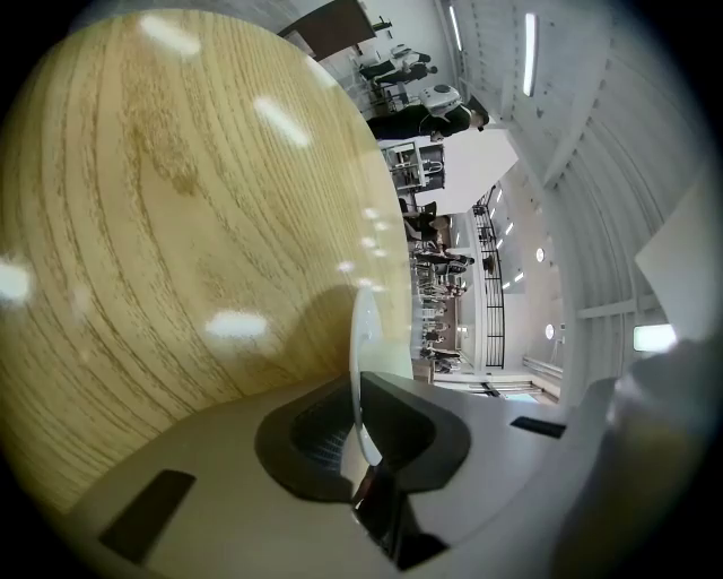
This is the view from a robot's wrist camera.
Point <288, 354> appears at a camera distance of 0.08 m.
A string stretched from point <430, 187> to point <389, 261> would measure 4.59 m.
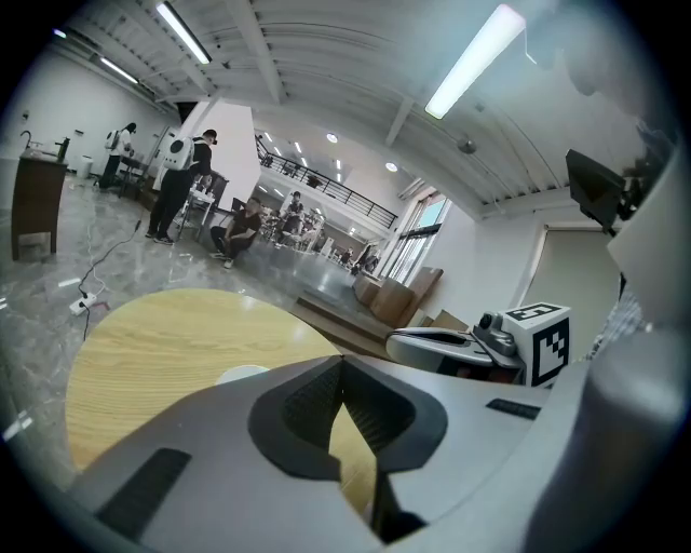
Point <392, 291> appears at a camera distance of 2.49 m.
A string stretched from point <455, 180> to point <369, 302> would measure 2.48 m.
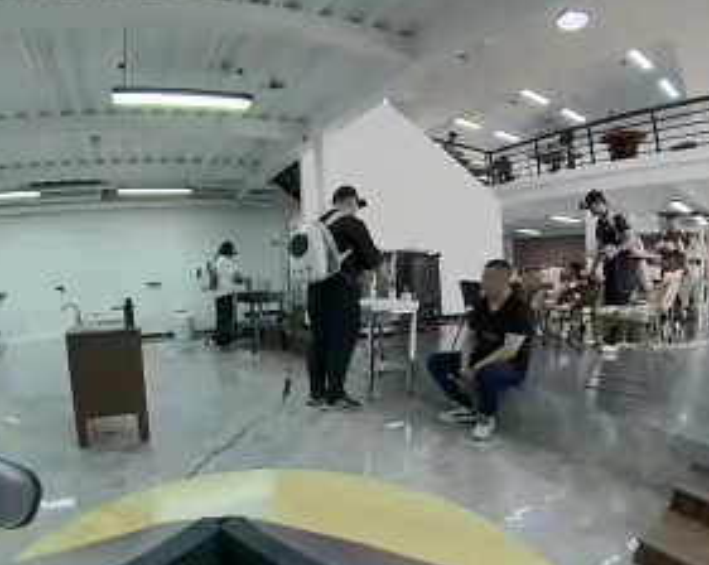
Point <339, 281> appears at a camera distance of 2.63 m.
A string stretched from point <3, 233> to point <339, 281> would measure 4.66 m.
